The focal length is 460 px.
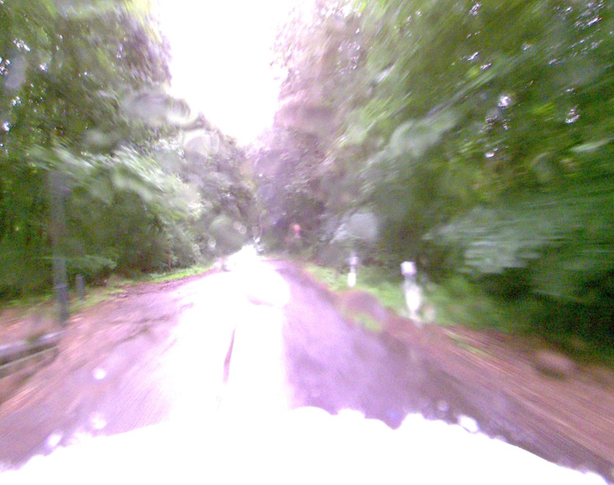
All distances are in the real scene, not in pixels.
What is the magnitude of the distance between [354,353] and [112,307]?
8.70 m

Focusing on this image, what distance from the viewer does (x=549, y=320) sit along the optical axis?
8.64 m

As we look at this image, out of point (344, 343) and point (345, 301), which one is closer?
point (344, 343)

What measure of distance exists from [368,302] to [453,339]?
4727mm

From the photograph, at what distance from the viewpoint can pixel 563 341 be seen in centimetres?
698

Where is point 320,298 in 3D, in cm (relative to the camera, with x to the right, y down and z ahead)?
(35, 163, 1354)

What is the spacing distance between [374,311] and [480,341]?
365cm

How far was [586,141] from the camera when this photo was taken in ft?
24.7

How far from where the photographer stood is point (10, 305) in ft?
46.8

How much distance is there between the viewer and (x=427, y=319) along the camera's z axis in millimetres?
8447

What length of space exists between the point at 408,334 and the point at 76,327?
663 centimetres

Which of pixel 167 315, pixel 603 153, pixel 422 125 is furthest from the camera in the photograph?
pixel 167 315

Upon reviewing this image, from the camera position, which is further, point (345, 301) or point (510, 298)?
point (345, 301)

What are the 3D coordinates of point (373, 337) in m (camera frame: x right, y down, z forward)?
(1.06, 1.54, 7.56)

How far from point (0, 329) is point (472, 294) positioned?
34.3 ft

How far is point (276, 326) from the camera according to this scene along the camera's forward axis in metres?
8.71

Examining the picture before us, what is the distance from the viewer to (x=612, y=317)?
26.6 feet

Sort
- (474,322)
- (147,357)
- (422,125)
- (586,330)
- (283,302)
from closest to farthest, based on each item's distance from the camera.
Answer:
1. (147,357)
2. (586,330)
3. (422,125)
4. (474,322)
5. (283,302)

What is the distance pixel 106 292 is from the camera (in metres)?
17.3

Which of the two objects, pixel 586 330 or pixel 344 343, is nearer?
pixel 344 343

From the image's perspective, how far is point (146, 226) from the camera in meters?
28.0

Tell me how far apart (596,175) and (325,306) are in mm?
6408

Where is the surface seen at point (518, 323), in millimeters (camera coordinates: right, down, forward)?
(3548, 1356, 8009)
